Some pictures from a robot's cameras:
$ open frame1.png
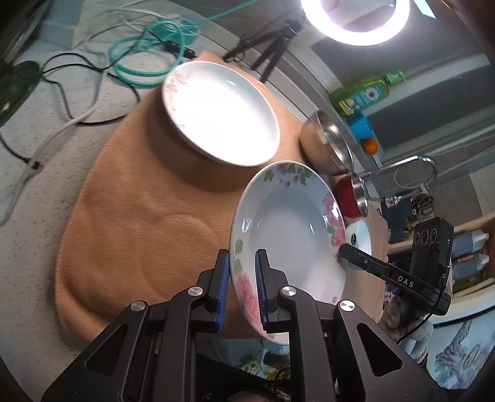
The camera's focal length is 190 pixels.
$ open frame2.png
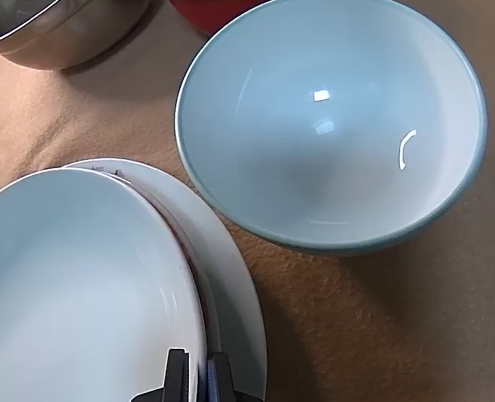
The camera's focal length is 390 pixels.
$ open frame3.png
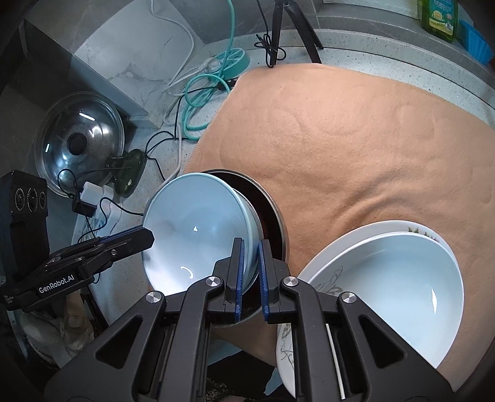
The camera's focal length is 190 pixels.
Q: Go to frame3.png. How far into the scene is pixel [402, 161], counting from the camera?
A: 159 mm
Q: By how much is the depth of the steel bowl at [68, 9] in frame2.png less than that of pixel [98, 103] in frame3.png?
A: 190 mm
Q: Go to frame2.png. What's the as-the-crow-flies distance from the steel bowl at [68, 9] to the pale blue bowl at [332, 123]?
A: 159 mm
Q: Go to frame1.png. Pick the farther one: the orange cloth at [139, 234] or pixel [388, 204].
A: pixel [388, 204]
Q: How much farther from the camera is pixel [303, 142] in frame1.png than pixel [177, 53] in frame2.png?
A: 106 mm
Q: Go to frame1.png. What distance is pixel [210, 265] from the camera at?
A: 187 mm
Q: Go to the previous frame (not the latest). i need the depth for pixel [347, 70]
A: 153 mm
